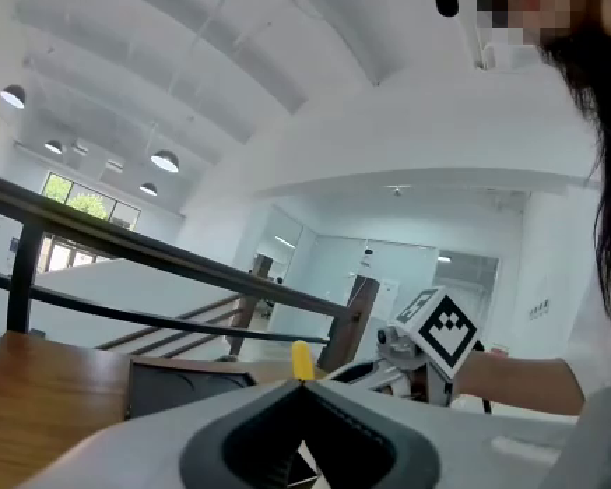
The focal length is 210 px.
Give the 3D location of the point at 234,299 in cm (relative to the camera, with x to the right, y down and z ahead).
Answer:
(-78.1, 59.3, 216.7)

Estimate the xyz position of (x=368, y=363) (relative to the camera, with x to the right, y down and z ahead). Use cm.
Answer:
(7.8, 14.4, 22.6)

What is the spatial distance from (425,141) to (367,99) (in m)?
1.001

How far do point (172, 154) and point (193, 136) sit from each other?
3.216 feet

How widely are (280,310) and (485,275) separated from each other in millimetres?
3941

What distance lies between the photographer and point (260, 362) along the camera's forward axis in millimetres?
659

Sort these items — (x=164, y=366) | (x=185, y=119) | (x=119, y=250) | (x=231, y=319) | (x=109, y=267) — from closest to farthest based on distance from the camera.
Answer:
(x=164, y=366) → (x=119, y=250) → (x=109, y=267) → (x=231, y=319) → (x=185, y=119)

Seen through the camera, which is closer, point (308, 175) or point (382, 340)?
point (382, 340)

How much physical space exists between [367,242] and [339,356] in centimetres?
253.7

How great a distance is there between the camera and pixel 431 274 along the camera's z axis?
108.49 inches

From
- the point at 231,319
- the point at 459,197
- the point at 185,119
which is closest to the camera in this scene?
the point at 231,319

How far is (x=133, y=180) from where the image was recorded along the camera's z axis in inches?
158.04

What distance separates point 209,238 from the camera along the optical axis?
370.3 cm

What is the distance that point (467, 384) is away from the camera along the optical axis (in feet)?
0.561

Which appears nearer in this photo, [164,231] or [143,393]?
[143,393]

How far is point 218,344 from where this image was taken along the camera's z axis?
78.04 inches

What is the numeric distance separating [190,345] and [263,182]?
2.129 meters

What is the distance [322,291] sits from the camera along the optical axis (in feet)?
12.290

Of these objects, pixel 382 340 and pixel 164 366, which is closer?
pixel 382 340

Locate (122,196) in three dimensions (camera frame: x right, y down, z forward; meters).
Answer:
(-4.185, -1.253, 3.956)

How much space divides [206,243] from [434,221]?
382.2cm

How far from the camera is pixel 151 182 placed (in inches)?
170.09

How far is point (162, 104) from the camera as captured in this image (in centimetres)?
285.8
